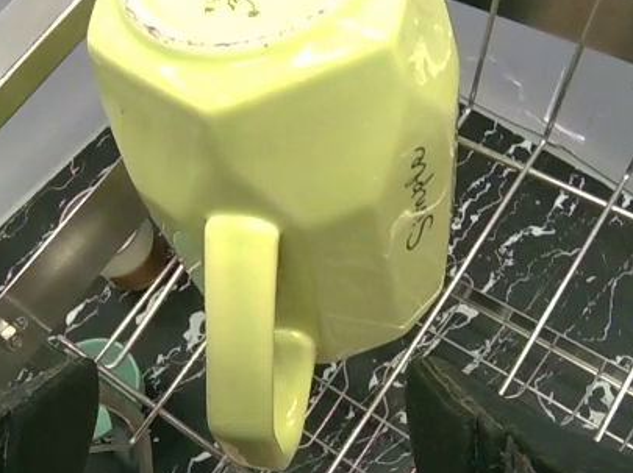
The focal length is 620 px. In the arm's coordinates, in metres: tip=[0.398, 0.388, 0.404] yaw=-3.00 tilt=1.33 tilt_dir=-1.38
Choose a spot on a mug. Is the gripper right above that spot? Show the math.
Mug: at (277, 64)
Where the gripper would land: (253, 366)
Error right in the picture ≈ 0.018 m
Error up in the picture ≈ 0.028 m
Picture right, in the arm's axes = (cos(yaw), sin(yaw)) = (cos(-3.00), sin(-3.00)) = (-0.990, -0.141)
Picture up, in the arm's axes = (-sin(yaw), cos(yaw)) = (0.141, -0.990)
Move = error right × picture right + error up × picture up = 0.018 × (-0.990, -0.141) + 0.028 × (0.141, -0.990) = (-0.014, -0.030) m
Goal = tip + move = (0.398, 0.388) + (-0.014, -0.030) = (0.384, 0.358) m
Length of the move = √((-0.014)² + (-0.030)²) = 0.033 m
Lined up (within 0.02 m)? 0.033 ≥ 0.02, so no
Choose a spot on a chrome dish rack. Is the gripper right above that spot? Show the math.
Chrome dish rack: at (21, 334)
Where the gripper would land: (253, 366)
Error right in the picture ≈ -0.085 m
Error up in the picture ≈ 0.027 m
Picture right, in the arm's axes = (cos(yaw), sin(yaw)) = (cos(-3.00), sin(-3.00)) = (-0.990, -0.141)
Picture up, in the arm's axes = (-sin(yaw), cos(yaw)) = (0.141, -0.990)
Move = error right × picture right + error up × picture up = -0.085 × (-0.990, -0.141) + 0.027 × (0.141, -0.990) = (0.088, -0.015) m
Goal = tip + move = (0.398, 0.388) + (0.088, -0.015) = (0.486, 0.373) m
Length of the move = √(0.088² + (-0.015)²) = 0.089 m
Lined up (within 0.02 m)? 0.089 ≥ 0.02, so no
